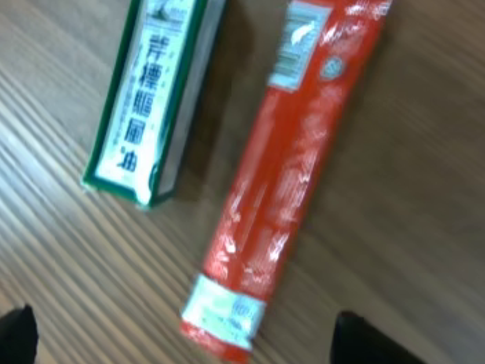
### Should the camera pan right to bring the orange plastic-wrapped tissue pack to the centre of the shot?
yes

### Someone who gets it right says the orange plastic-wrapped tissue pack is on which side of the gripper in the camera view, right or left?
right

